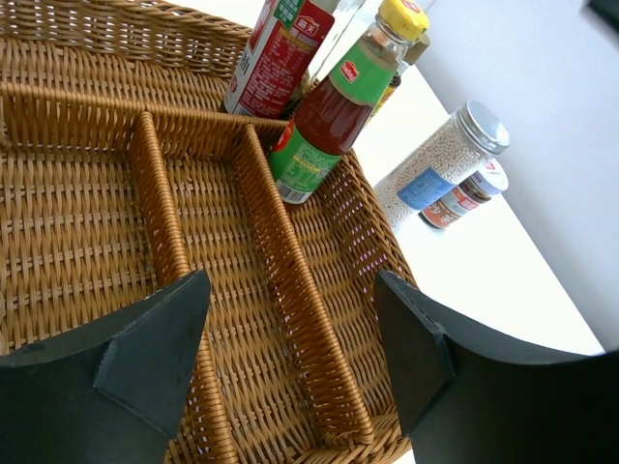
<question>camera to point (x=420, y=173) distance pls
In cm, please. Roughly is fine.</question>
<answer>39</answer>
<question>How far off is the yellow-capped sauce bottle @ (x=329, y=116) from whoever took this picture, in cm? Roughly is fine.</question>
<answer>27</answer>
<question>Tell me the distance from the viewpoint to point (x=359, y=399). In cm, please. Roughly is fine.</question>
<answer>24</answer>
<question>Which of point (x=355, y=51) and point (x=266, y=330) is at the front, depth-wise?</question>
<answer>point (x=355, y=51)</answer>
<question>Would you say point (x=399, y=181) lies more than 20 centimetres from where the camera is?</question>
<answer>yes</answer>
